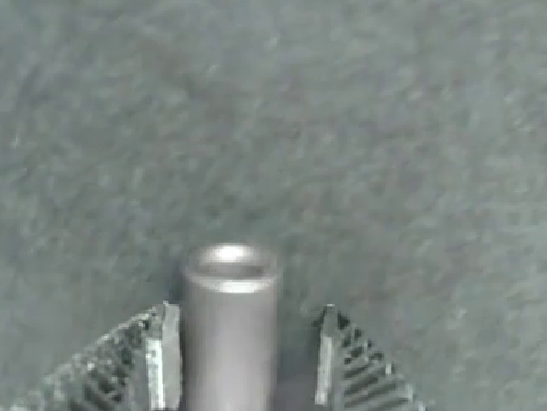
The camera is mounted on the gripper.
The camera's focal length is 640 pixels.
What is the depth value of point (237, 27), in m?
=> 0.122 m
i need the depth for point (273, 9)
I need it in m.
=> 0.121 m
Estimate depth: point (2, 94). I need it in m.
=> 0.129 m
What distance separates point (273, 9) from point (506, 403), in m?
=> 0.098 m
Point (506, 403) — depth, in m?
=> 0.147 m
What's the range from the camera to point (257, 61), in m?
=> 0.124 m
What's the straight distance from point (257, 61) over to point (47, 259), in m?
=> 0.064 m
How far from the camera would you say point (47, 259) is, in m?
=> 0.141 m
